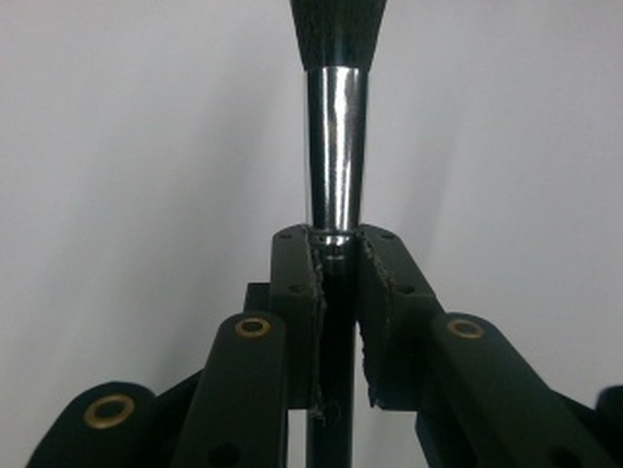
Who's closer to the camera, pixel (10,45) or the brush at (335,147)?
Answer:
The brush at (335,147)
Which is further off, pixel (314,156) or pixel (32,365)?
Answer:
Pixel (32,365)
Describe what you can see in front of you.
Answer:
My dark gripper fingers are closed around a brush with a black handle, a shiny silver metal collar and dark bristles pointing up. Behind it is a plain, pale grey surface with faint shadows.
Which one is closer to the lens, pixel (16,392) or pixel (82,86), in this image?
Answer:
Pixel (16,392)
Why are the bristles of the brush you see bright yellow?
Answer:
They aren't yellow; the bristles are dark.
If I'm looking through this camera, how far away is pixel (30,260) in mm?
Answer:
About 188 mm
